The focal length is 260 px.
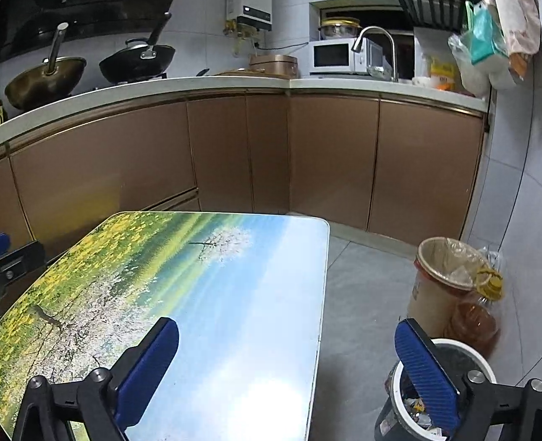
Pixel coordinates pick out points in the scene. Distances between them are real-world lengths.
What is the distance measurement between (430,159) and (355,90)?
426mm

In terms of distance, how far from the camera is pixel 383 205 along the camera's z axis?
110.5 centimetres

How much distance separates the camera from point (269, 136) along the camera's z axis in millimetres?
1142

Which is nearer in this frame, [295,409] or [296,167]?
[295,409]

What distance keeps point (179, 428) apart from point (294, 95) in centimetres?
128.4

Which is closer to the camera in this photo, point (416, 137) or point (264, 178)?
point (416, 137)

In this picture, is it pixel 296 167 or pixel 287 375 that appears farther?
pixel 296 167

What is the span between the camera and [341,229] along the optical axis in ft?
4.249

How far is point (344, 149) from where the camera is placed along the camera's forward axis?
1119mm

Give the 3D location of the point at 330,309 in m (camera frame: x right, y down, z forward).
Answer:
(0.217, 0.324, 0.891)

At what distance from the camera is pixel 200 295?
343 mm

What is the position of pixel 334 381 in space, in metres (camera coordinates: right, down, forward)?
(0.179, 0.461, 0.625)

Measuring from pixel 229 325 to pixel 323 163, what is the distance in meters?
1.051

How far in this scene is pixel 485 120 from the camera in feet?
2.089

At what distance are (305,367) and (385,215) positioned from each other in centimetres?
103.1

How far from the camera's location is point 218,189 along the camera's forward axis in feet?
3.186

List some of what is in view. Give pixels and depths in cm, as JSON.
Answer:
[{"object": "beige lined bucket", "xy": [445, 280], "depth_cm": 58.7}]

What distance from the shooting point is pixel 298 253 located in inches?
16.58
